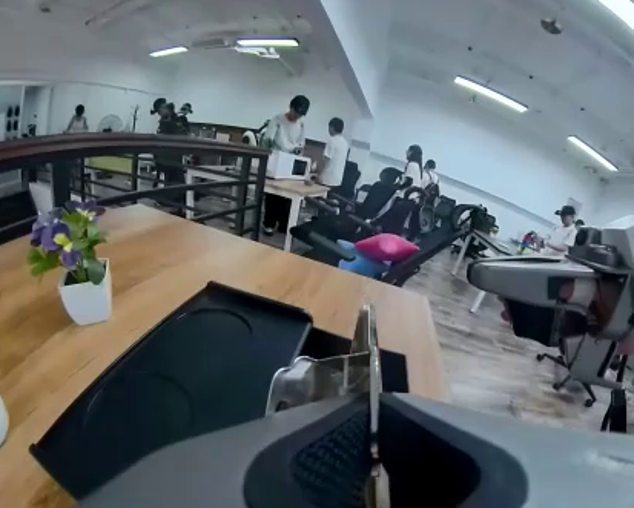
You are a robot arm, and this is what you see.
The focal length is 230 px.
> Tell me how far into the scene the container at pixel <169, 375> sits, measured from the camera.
16.8 centimetres.
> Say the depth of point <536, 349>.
144.9 centimetres.
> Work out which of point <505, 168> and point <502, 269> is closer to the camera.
Point <502, 269>.
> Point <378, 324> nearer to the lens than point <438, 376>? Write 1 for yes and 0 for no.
0
